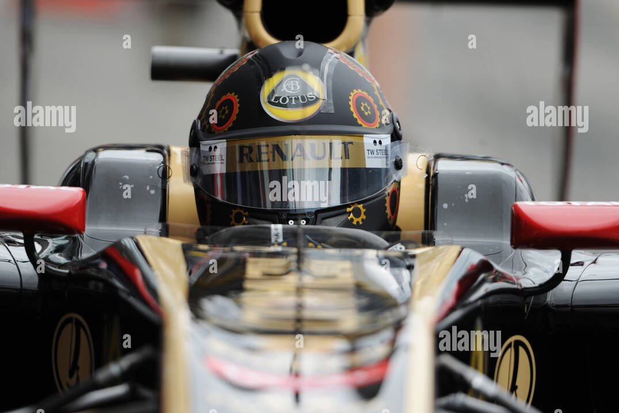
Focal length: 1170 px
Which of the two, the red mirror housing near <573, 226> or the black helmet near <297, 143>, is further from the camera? Looks like the black helmet.
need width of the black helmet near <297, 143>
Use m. The black helmet near <297, 143>: about 0.24 m.
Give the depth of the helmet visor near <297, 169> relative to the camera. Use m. Estimated at 1.47 m.
